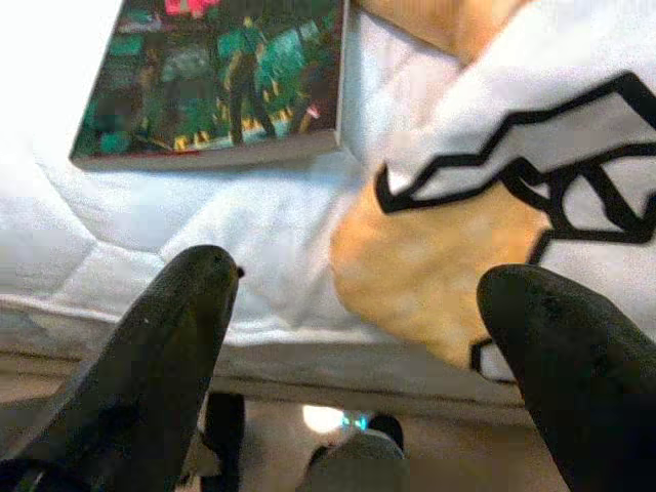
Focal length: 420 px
Are the camera and pixel (580, 166) more than 400 millimeters apart?
Answer: no
Say the depth of pixel (227, 278). [mm] Just the number.
Answer: 94
which one is more distant pixel (75, 160) or pixel (587, 202)
Answer: pixel (75, 160)
Estimate the distance between the camera and pixel (113, 151). [mm] Just the number.
Answer: 209
Which one is more in the foreground, pixel (454, 181) or pixel (426, 321)?
Answer: pixel (454, 181)
